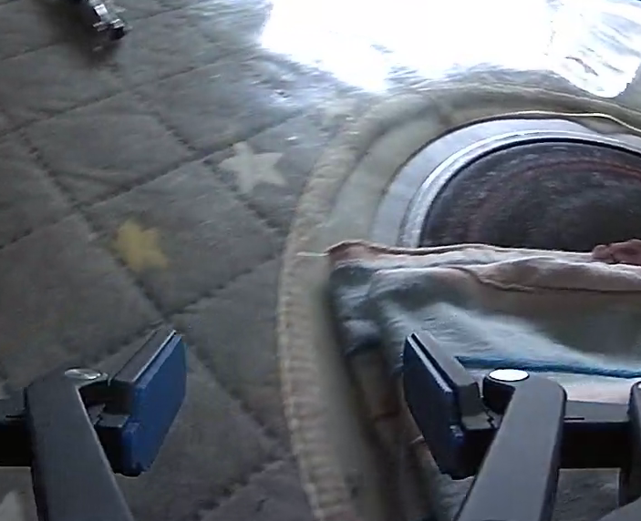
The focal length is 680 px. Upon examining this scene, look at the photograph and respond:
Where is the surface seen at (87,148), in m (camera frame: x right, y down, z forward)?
(-0.090, -0.042, 0.249)

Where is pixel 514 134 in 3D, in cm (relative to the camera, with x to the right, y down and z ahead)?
(9.4, -5.9, 31.5)

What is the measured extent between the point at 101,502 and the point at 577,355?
0.592 feet

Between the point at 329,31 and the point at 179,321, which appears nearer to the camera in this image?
the point at 179,321

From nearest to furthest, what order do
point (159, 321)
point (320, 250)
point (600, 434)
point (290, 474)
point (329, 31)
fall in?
point (600, 434) → point (290, 474) → point (159, 321) → point (320, 250) → point (329, 31)

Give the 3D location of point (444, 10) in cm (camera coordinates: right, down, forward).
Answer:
(7.8, -15.3, 39.4)

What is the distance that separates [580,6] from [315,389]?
1.279ft

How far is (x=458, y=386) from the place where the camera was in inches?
4.32

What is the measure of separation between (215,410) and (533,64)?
28.2cm

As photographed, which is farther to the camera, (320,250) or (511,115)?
(511,115)

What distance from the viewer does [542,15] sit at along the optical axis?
422 mm

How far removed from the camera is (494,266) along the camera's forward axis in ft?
0.740

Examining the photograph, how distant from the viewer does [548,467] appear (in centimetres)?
7.7

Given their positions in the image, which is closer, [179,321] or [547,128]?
[179,321]

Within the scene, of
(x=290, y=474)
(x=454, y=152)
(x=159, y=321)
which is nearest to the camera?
(x=290, y=474)

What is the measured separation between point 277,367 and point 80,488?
13.0 cm

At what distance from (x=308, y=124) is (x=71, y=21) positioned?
5.39 inches

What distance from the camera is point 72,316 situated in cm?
19.8

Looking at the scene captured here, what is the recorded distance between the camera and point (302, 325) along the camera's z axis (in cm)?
21.4

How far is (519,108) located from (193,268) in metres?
0.198

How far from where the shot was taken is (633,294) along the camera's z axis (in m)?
0.231

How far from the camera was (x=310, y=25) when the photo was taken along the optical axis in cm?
34.6

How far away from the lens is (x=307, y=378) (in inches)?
7.90
